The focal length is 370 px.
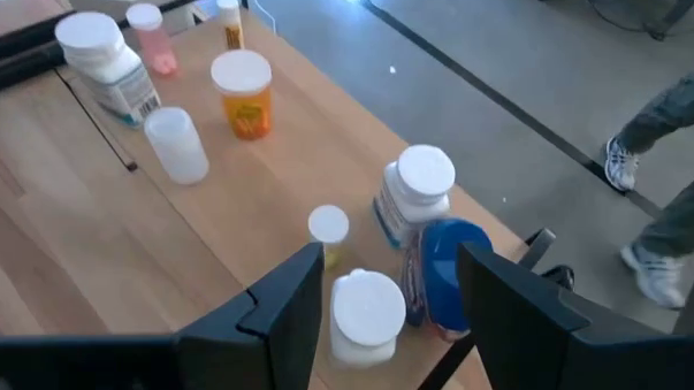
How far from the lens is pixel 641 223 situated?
1.564 m

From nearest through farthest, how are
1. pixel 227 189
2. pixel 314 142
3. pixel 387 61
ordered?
pixel 227 189 → pixel 314 142 → pixel 387 61

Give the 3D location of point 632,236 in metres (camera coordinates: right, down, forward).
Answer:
(1.210, 0.176, 1.525)

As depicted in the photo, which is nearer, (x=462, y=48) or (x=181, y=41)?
(x=181, y=41)

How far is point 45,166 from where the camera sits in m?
0.468

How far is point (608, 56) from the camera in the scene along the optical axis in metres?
2.116

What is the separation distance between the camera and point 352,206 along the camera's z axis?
321 millimetres

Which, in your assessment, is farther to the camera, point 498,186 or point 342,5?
point 342,5

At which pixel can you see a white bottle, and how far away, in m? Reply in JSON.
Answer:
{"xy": [365, 319], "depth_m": 0.191}

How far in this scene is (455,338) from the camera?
0.723 feet

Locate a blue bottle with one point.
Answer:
(448, 272)

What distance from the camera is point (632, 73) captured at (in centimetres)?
207.6

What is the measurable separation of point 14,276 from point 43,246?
0.122 feet

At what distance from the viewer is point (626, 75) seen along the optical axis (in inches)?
80.94

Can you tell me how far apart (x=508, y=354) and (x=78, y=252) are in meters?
0.480

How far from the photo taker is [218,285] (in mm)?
422

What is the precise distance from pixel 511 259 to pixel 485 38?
2074mm

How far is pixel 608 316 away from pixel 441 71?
1963 millimetres

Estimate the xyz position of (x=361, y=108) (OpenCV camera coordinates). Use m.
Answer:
(0.015, -0.086, 0.372)
